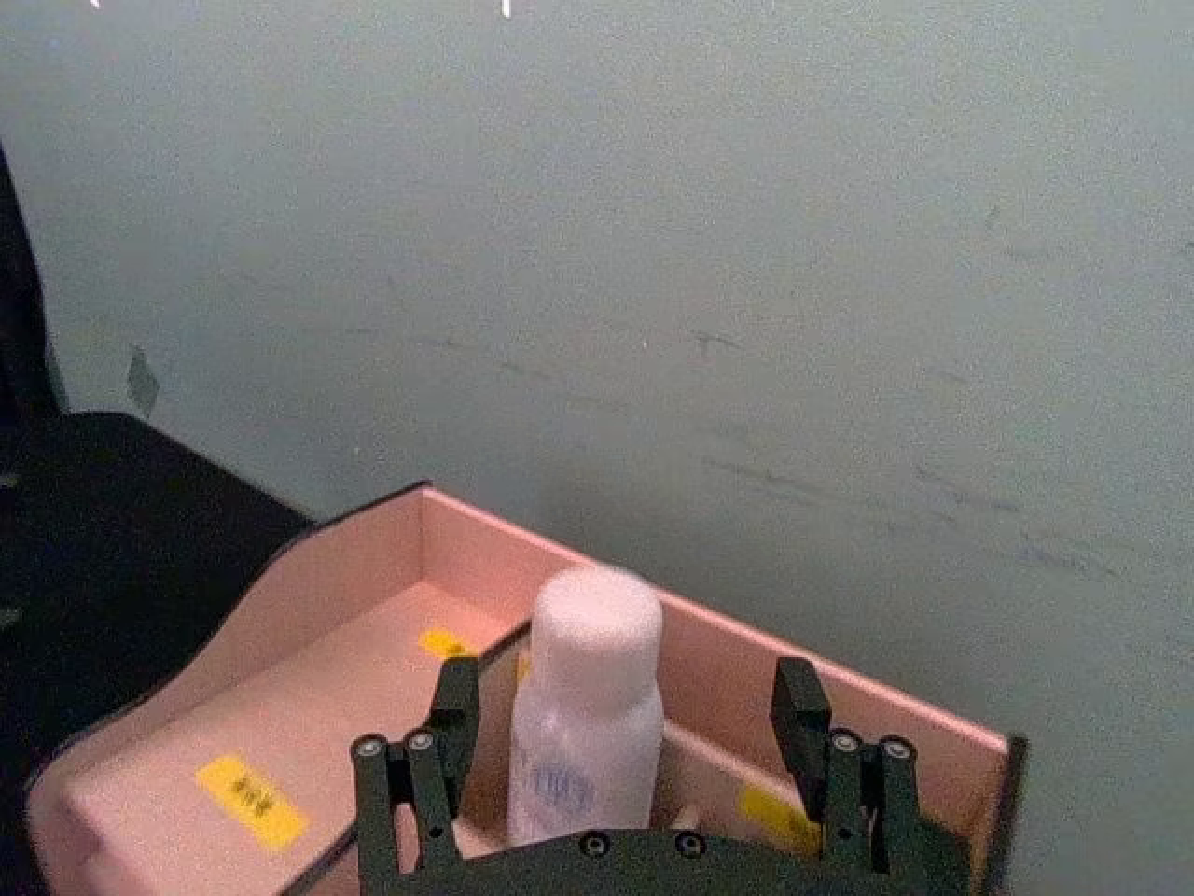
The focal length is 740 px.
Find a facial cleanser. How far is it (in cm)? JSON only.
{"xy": [588, 721], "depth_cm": 19.5}
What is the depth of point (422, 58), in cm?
39.6
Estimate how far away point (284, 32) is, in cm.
45.5
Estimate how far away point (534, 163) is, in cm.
37.3
